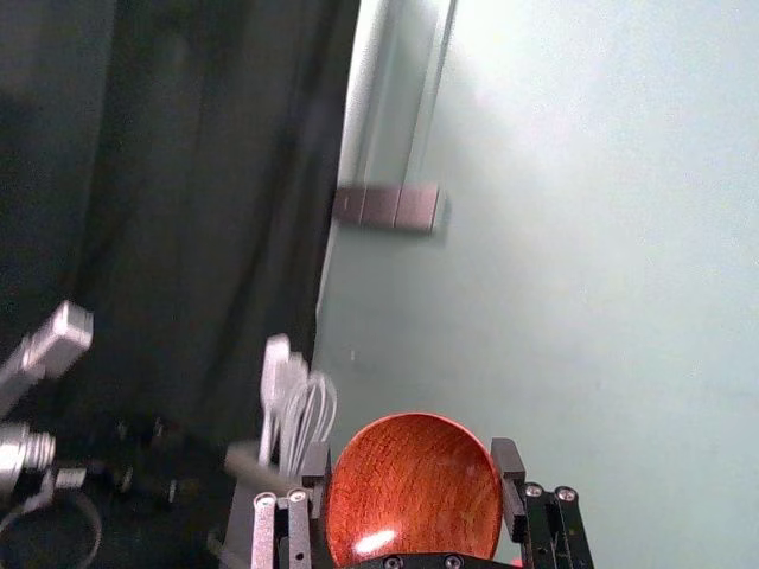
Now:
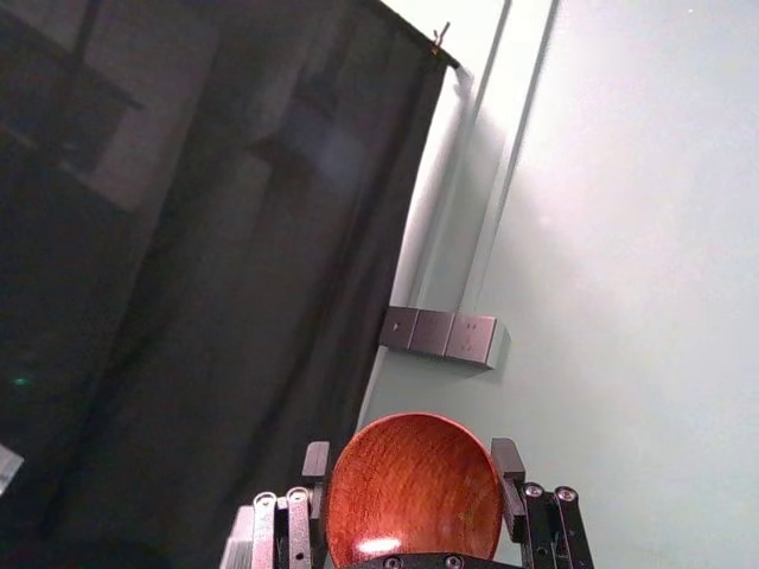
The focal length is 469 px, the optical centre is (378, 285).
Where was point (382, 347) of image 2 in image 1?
[334, 220]
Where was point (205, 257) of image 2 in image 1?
[155, 146]
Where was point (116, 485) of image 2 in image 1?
[109, 367]
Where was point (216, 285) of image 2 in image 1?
[170, 174]
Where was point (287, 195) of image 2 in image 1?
[227, 76]
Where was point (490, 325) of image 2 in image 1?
[433, 196]
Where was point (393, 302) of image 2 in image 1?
[341, 176]
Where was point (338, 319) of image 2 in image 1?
[291, 200]
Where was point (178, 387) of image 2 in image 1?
[149, 275]
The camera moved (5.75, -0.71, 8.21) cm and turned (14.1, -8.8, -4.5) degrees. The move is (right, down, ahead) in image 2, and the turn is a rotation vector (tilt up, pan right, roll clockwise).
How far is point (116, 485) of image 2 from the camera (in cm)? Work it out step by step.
In image 1: (109, 367)
Lens distortion: small
Without the rotation = (109, 367) rotated by (-14.1, 8.8, 4.5) degrees = (173, 463)
Parallax in x = 173 - 116 = 57 px
Pixels from centre = 173 - 378 = -205 px
Depth = (focal length * move right - pixels from centre * move ahead) / parallax = (469 * 5.75 - (-205) * 8.21) / 57 = (2696.75 - (-1683.05)) / 57 = 4379.8 / 57 = 76.8 cm
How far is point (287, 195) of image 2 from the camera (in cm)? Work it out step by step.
In image 1: (227, 76)
Lens distortion: small
Without the rotation = (227, 76) rotated by (-14.1, 8.8, 4.5) degrees = (322, 200)
Parallax in x = 322 - 287 = 35 px
Pixels from centre = 322 - 378 = -56 px
Depth = (focal length * move right - pixels from centre * move ahead) / parallax = (469 * 5.75 - (-56) * 8.21) / 35 = (2696.75 - (-459.76)) / 35 = 3156.51 / 35 = 90.2 cm
